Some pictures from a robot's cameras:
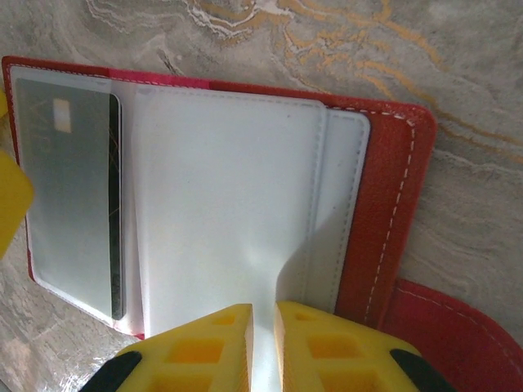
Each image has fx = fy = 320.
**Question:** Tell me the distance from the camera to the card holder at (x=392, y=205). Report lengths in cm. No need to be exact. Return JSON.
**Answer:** {"value_cm": 7}

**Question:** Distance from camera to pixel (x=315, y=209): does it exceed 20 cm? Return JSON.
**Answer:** {"value": false}

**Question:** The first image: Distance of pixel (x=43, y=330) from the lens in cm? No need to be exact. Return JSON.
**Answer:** {"value_cm": 18}

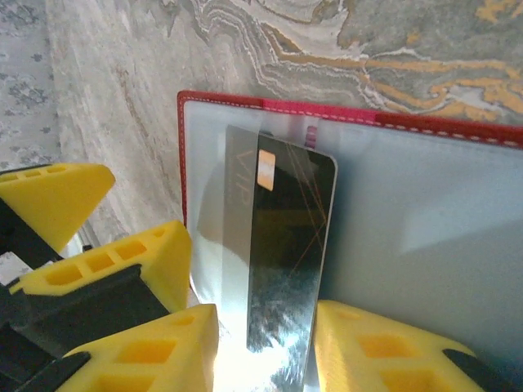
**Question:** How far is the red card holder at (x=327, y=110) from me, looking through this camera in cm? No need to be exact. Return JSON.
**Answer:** {"value_cm": 9}

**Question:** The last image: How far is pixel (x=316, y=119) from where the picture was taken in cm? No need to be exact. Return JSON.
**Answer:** {"value_cm": 9}

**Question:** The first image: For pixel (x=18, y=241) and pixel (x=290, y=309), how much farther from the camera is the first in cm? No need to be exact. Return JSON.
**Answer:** {"value_cm": 9}

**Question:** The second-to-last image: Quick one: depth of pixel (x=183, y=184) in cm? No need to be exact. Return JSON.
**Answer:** {"value_cm": 9}

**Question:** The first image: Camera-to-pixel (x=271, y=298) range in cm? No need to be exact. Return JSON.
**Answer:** {"value_cm": 9}

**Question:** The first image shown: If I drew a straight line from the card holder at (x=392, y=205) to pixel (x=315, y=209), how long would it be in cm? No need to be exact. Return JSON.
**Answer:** {"value_cm": 2}

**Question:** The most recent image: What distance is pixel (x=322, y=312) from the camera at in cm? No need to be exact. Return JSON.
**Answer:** {"value_cm": 8}

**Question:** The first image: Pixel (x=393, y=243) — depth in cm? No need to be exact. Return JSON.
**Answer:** {"value_cm": 7}

